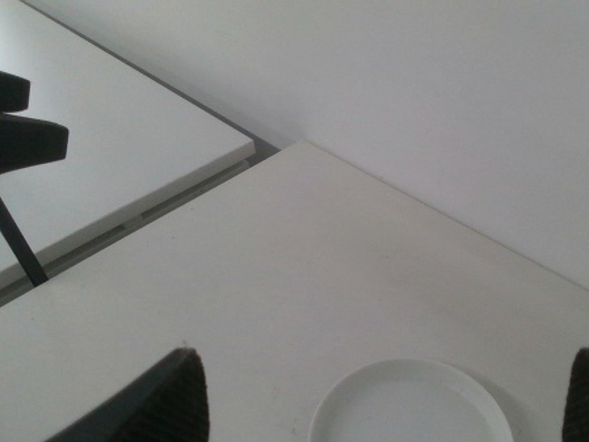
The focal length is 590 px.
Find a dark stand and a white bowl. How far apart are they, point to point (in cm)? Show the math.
Dark stand: at (12, 234), depth ≈ 67.7 cm
White bowl: at (411, 419), depth ≈ 57.5 cm
Difference in the image plane ≈ 47.8 cm
Depth difference = 67.7 − 57.5 = 10.2 cm
Total distance = √(difference in the image plane² + depth difference²) = √(47.8² + 10.2²) = 48.9 cm
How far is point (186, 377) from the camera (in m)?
0.105
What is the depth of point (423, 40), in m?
0.675
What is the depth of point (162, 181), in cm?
87.4
